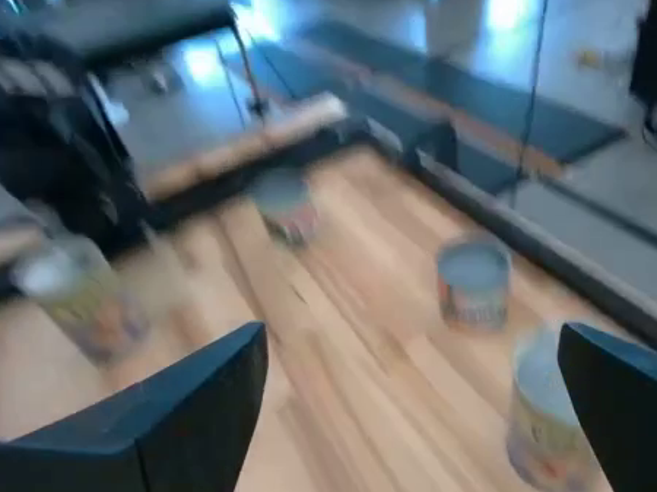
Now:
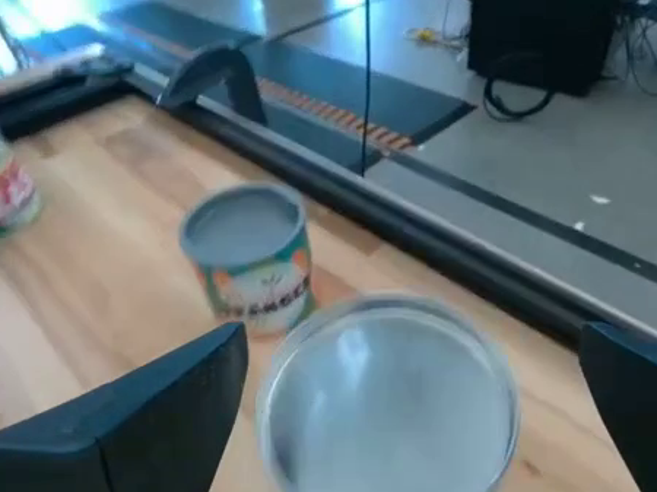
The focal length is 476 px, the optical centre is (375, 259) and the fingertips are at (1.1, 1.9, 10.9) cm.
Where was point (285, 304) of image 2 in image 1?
[490, 315]
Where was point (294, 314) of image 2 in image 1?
[493, 322]
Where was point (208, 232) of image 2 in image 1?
[451, 265]
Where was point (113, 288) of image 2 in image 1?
[374, 290]
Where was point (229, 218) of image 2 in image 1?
[463, 258]
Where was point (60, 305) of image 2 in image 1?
[345, 296]
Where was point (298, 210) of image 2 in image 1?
[506, 259]
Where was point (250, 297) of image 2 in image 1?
[472, 308]
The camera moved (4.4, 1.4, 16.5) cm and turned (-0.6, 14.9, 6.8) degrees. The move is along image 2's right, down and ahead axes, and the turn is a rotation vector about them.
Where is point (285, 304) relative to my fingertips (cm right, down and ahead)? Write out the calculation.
In image 1: (490, 315)
Lens distortion: small
With the camera's turn undone = (490, 315) rotated by (0.6, -14.9, -6.8) degrees = (370, 302)
Shift in x = 370 - 285 = 85 px
Pixels from centre = 370 - 375 = -5 px
Depth = (focal length × move right - pixels from centre × move ahead) / shift = (476 × 4.4 - (-5) × 16.5) / 85 = (2094.4 - (-82.5)) / 85 = 2176.9 / 85 = 25.6 cm
Right of the camera = (x - centre x) × depth / focal length = (285 - 375) × 25.6 / 476 = -4.8 cm
Down from the camera = (y - centre y) × depth / focal length = (304 - 259) × 25.6 / 476 = 2.4 cm
From the fingertips = (right, down, depth) - fingertips = (-4.8, 2.4, 25.6) - (1.1, 1.9, 10.9) = (-5.9, 0.5, 14.7) cm
Would the fingertips close on that exact spot? no
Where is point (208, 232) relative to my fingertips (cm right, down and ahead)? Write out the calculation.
In image 1: (451, 265)
Lens distortion: small
With the camera's turn undone = (451, 265) rotated by (0.6, -14.9, -6.8) degrees = (327, 258)
Shift in x = 327 - 208 = 119 px
Pixels from centre = 327 - 375 = -48 px
Depth = (focal length × move right - pixels from centre × move ahead) / shift = (476 × 4.4 - (-48) × 16.5) / 119 = (2094.4 - (-792)) / 119 = 2886.4 / 119 = 24.3 cm
Right of the camera = (x - centre x) × depth / focal length = (208 - 375) × 24.3 / 476 = -8.5 cm
Down from the camera = (y - centre y) × depth / focal length = (232 - 259) × 24.3 / 476 = -1.4 cm
From the fingertips = (right, down, depth) - fingertips = (-8.5, -1.4, 24.3) - (1.1, 1.9, 10.9) = (-9.6, -3.3, 13.4) cm
Would the fingertips close on that exact spot? no
